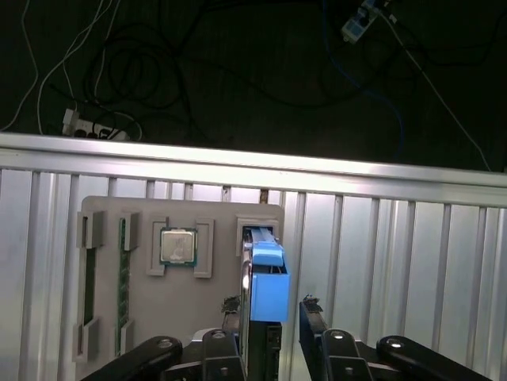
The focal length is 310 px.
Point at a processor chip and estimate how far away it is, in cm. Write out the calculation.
Location: (179, 245)
Edges: (159, 246), (196, 247)
Size in pixels = sqrt((196 - 159)**2 + (247 - 246)**2) = 37 px
Real size ~ 3.7 cm
Distance from the camera = focal length * real size / size in pixels = 310 * 3.7 / 37 = 31.0 cm
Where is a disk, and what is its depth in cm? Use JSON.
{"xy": [264, 286], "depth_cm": 17.3}
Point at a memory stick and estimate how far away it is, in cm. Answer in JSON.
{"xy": [124, 286], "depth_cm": 30.8}
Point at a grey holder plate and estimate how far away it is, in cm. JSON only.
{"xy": [213, 214], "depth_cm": 32.3}
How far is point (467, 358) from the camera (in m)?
0.34
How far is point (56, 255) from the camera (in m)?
0.32
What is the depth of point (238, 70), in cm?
114.3
